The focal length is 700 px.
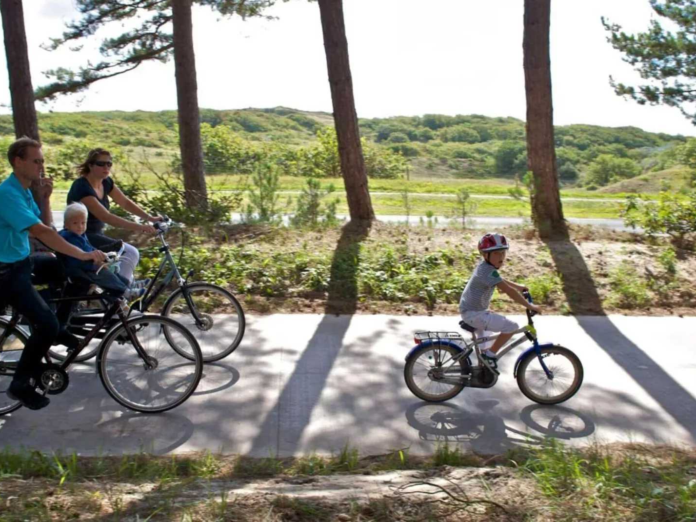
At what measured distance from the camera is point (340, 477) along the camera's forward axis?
173 inches

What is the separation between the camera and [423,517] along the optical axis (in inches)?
148

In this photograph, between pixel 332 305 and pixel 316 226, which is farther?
pixel 316 226

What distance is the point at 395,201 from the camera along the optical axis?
22.3m

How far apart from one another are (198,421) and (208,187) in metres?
9.80

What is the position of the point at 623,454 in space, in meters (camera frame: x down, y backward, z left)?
(1.36, -4.92, -1.94)

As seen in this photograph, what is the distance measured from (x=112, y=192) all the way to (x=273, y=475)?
3.46 m

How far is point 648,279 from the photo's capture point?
9.81 meters

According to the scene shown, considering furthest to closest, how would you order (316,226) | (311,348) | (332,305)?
(316,226)
(332,305)
(311,348)

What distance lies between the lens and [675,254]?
1086 centimetres

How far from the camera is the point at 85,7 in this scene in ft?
51.1

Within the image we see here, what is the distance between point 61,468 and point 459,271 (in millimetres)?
6566

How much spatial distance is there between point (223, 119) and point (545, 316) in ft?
172

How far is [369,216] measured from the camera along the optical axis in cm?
1249

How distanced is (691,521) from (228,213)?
9.99 meters

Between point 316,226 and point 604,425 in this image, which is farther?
point 316,226

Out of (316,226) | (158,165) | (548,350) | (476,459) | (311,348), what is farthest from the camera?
(158,165)

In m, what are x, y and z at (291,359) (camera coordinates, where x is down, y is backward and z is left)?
(0.95, -6.77, 0.54)

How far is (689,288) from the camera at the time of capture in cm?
957

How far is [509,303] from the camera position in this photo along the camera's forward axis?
8.85 m

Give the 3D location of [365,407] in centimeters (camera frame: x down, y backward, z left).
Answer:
(120, -571, -14)

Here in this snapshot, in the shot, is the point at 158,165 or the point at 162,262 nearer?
the point at 162,262

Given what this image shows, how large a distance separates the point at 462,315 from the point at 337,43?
24.5 ft
